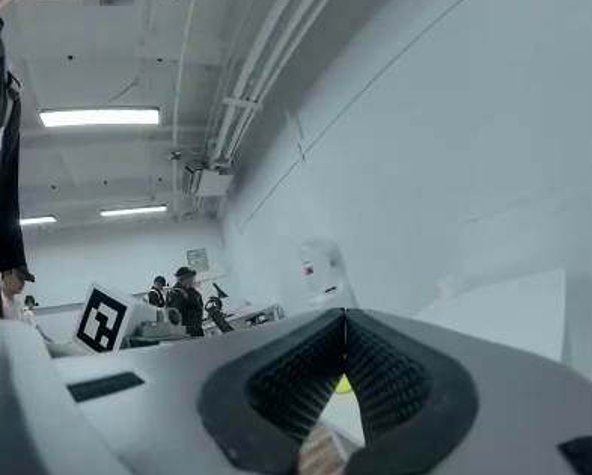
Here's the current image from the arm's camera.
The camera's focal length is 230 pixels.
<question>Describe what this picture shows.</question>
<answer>A gripper with dark, textured fingers is seen up close in a large white-walled room, with people and equipment in the background on the left.</answer>
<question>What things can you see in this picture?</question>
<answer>There are black gripper fingers, a white box with a black-and-white square marker, a few people in dark caps, ceiling lights, pipes and a pale wall.</answer>
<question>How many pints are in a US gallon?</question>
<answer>There are eight pints in a US gallon.</answer>
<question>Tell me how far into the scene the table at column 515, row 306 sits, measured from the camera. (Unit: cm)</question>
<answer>The estimated depth of the table at column 515, row 306 from the camera is 52 centimeters.</answer>
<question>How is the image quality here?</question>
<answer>The picture is a bit soft and hazy, with a cool tint and bright ceiling lights.</answer>
